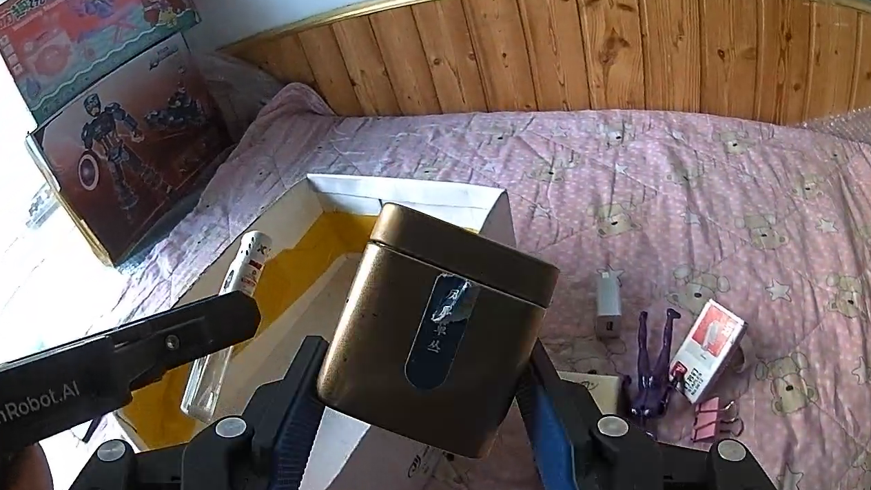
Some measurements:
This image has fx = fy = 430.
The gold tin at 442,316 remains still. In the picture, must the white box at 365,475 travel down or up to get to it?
up

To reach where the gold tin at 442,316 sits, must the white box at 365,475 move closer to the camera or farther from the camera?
closer

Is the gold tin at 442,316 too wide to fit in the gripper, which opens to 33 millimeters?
Yep

